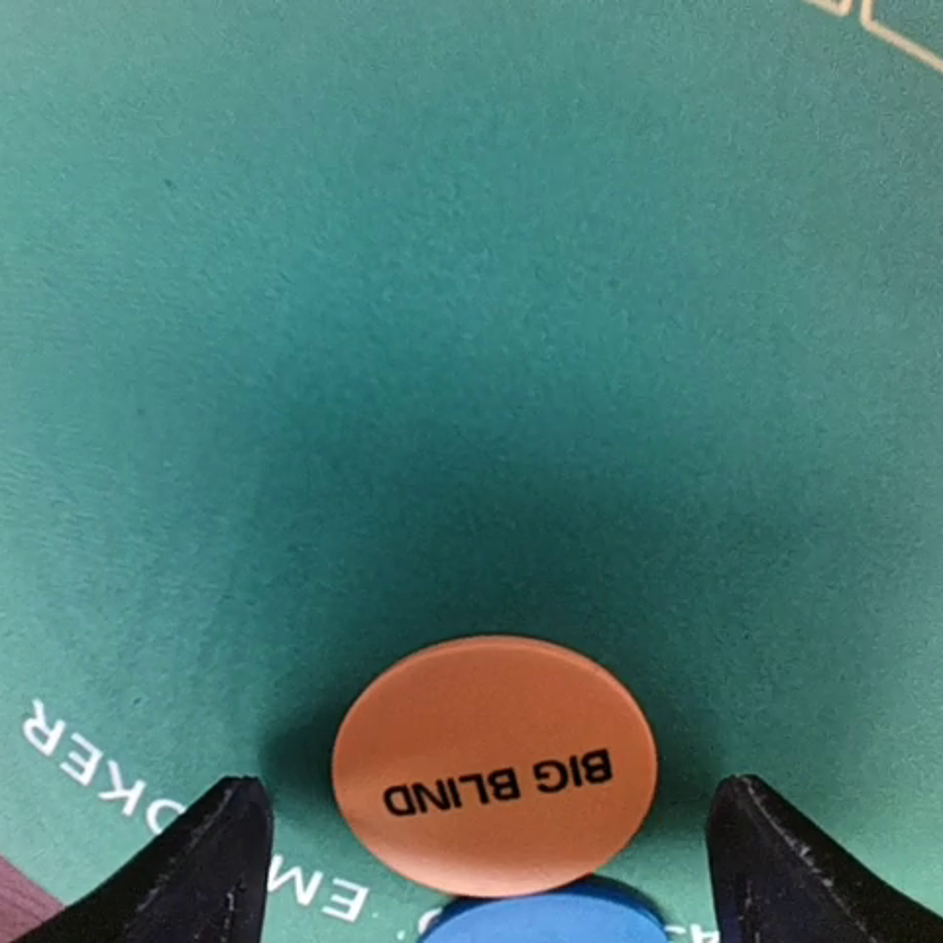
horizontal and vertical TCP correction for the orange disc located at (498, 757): right by 0.1 centimetres, up by 1.2 centimetres
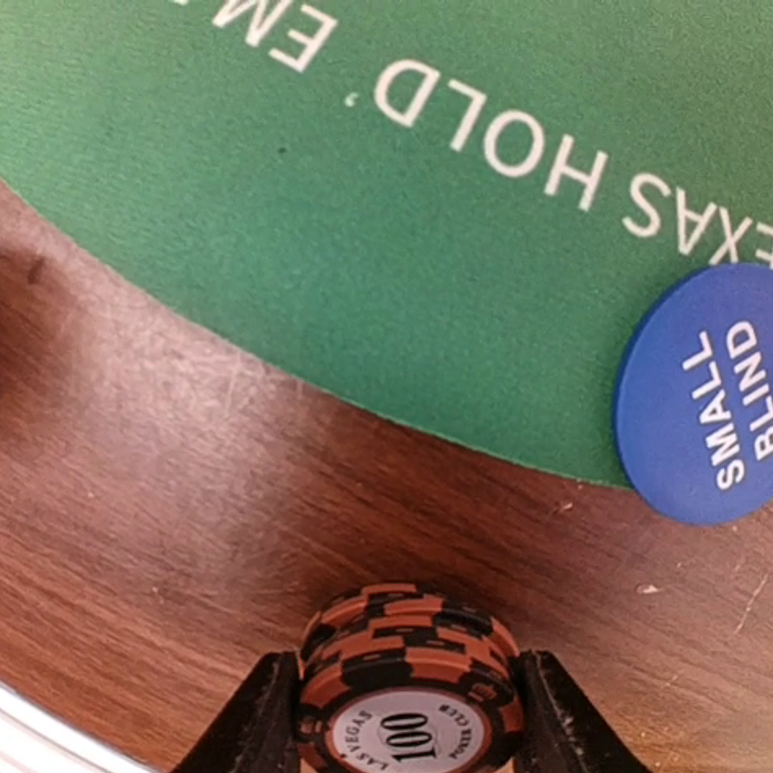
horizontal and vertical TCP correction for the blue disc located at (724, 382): right by 5.5 centimetres, up by 5.4 centimetres
